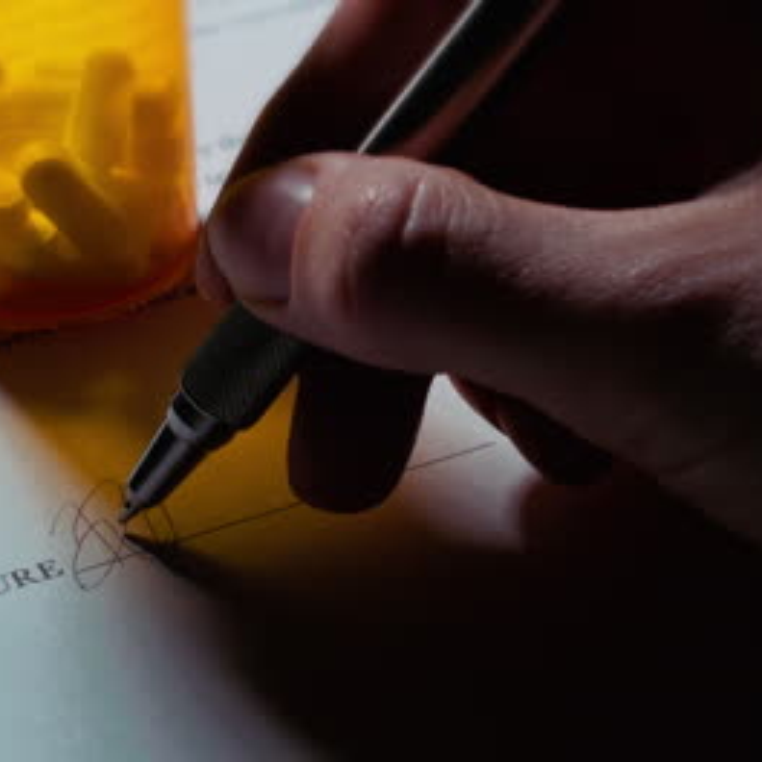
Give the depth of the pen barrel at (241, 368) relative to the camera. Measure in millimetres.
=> 292 mm
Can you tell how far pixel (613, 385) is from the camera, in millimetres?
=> 265 mm
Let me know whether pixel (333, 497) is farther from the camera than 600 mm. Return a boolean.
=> False
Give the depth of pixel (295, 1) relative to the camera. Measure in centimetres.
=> 41.8 cm
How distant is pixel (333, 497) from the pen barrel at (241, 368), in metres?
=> 0.022 m
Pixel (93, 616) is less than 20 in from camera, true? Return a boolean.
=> True
